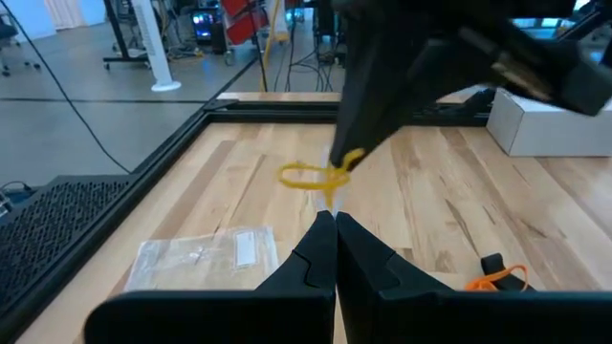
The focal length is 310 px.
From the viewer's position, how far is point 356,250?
0.075m

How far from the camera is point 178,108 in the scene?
2689 mm

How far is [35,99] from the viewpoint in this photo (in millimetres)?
3012

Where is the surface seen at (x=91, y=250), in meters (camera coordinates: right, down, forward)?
(-0.249, 0.087, 0.352)

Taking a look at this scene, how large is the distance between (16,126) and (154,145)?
54.00 inches

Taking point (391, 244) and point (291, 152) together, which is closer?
point (391, 244)

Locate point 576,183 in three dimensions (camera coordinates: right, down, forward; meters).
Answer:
(0.375, 0.012, 0.430)

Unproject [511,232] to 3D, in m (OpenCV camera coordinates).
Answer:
(0.236, 0.067, 0.357)

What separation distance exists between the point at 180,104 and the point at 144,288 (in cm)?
273.4

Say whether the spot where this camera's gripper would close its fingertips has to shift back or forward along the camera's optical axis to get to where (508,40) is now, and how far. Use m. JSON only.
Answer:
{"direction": "forward", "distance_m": 0.021}

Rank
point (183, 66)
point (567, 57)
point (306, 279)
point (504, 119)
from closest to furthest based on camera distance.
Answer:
point (306, 279) < point (567, 57) < point (504, 119) < point (183, 66)

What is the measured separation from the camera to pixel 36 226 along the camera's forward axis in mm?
613

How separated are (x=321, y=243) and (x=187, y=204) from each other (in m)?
0.387

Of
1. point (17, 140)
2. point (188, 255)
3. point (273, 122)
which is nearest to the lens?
point (188, 255)

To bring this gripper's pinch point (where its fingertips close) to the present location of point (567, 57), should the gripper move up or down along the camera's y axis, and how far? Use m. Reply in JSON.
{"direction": "up", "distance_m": 0.069}

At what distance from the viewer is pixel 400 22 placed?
0.118m

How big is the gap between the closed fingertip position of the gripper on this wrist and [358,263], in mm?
39

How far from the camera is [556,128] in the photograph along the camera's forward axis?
18.15 inches

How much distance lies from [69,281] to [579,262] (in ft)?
1.749

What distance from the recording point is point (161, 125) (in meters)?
2.392

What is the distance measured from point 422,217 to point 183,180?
0.349 meters

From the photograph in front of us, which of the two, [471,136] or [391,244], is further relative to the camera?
[471,136]

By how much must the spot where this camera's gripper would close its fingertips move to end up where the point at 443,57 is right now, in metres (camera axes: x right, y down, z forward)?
(0.046, -0.068, 0.018)

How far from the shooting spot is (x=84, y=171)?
1881mm

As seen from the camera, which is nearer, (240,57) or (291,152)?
(291,152)

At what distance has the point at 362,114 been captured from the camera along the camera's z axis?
14.1 centimetres

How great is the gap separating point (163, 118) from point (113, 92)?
42.03 inches
